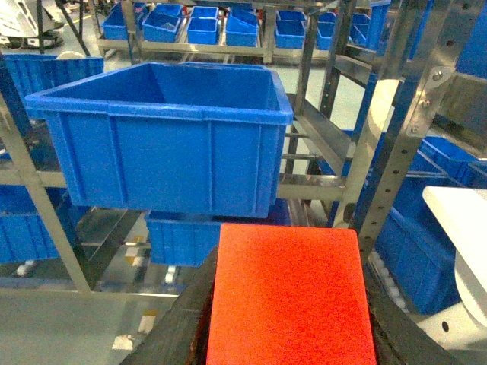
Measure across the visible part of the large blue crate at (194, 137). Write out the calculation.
Real size ≈ 32.6 cm
Edges: (48, 129), (283, 143)
Apparent size = √((283 − 48)² + (143 − 129)²) = 235 px
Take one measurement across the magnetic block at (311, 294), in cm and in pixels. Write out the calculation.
Real size ≈ 3.5 cm
Edges: (213, 294), (365, 294)
Apparent size = 365 − 213 = 152 px
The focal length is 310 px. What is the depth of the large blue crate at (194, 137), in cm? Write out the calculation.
Depth = focal length × real size / apparent size = 310 × 32.6 / 235 = 43.0 cm
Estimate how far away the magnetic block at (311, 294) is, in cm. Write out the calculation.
Depth = focal length × real size / apparent size = 310 × 3.5 / 152 = 7.1 cm
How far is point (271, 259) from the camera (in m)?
0.072
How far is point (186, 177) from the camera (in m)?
0.443
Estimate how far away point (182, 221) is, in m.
0.890
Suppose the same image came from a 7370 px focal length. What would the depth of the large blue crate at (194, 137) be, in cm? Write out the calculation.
Depth = focal length × real size / apparent size = 7370 × 32.6 / 235 = 1022.4 cm
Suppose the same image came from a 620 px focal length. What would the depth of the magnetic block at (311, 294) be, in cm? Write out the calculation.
Depth = focal length × real size / apparent size = 620 × 3.5 / 152 = 14.3 cm
